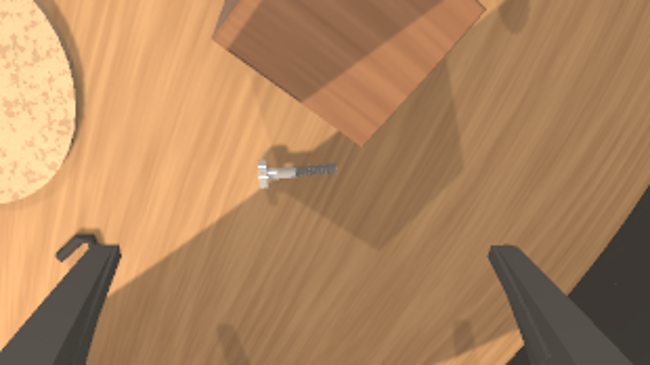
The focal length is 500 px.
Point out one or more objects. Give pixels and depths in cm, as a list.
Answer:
- bolt (290, 173): 17.0 cm
- cube (344, 11): 10.4 cm

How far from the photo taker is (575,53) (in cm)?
16.5

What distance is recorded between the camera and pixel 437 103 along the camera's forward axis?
169 millimetres

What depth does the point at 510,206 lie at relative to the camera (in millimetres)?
199

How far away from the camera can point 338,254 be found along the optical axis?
0.659ft

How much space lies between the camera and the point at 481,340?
0.246 meters

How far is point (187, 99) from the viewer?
0.519ft

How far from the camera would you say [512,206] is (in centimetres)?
19.9
